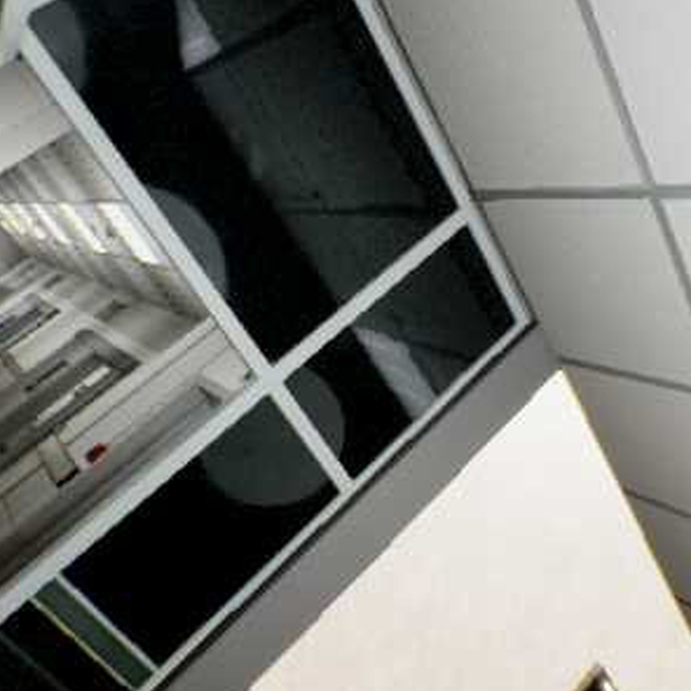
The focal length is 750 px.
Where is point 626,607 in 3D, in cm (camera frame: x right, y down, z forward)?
(173, 160, 450)

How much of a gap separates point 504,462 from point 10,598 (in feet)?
7.48

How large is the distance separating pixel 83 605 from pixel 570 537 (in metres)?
2.56

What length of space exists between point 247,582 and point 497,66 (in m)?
2.34

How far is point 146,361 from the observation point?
1037 centimetres

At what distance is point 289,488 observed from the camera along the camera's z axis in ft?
10.8

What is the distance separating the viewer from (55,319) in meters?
15.3

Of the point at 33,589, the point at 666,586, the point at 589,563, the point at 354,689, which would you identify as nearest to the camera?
the point at 33,589

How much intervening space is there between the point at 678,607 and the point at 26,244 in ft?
69.8

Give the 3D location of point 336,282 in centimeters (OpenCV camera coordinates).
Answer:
(-3, -28, 325)

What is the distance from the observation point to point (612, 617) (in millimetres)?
4444

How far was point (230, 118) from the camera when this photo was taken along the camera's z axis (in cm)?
291

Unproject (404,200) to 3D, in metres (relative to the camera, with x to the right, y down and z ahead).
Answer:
(0.27, -0.66, 3.36)

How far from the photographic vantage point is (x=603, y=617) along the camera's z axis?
4397mm

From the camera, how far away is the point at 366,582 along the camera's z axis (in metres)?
3.49

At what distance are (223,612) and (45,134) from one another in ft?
21.0

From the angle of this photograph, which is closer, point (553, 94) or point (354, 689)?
point (553, 94)

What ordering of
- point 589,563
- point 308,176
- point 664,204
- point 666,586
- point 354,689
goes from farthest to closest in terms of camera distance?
1. point 666,586
2. point 589,563
3. point 354,689
4. point 308,176
5. point 664,204

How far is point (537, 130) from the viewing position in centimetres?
282

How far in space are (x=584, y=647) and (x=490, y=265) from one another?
2.39 m

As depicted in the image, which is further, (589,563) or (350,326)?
(589,563)

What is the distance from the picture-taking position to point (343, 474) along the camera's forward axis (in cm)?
339

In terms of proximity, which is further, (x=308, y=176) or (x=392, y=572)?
(x=392, y=572)
